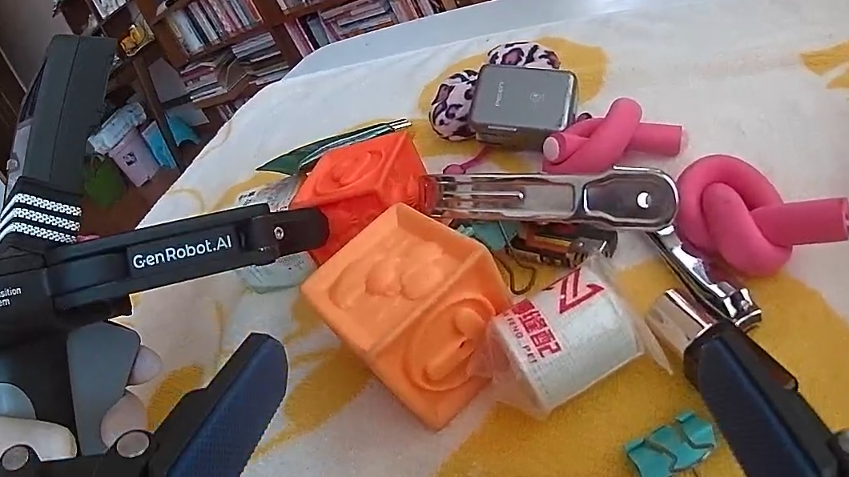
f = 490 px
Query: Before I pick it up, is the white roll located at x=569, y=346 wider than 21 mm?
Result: yes
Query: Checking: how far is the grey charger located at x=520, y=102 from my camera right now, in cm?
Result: Its depth is about 26.3 cm.
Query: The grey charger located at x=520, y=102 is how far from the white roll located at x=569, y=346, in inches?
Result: 6.1 in or so.
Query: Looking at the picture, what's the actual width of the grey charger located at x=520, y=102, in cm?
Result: Maybe 5.7 cm.
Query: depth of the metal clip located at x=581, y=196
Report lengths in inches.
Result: Close to 7.1 in.
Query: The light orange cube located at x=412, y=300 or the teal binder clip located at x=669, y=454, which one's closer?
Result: Going with the teal binder clip.
